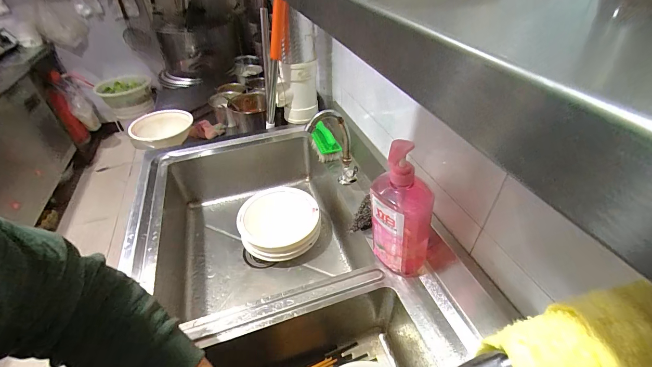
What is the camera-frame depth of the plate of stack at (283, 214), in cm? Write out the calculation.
Edges: (237, 217), (320, 217)
True size across the view ≈ 22.3 cm
Apparent size = 320 − 237 = 83 px
Focal length ≈ 300 px
Distance = focal length × true size ÷ apparent size = 300 × 22.3 ÷ 83 = 80.6 cm
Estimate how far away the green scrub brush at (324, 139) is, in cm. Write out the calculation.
Edges: (317, 122), (337, 159)
True size across the view ≈ 12.0 cm
Apparent size = √((337 − 317)² + (159 − 122)²) = 42 px
Distance = focal length × true size ÷ apparent size = 300 × 12.0 ÷ 42 = 85.7 cm
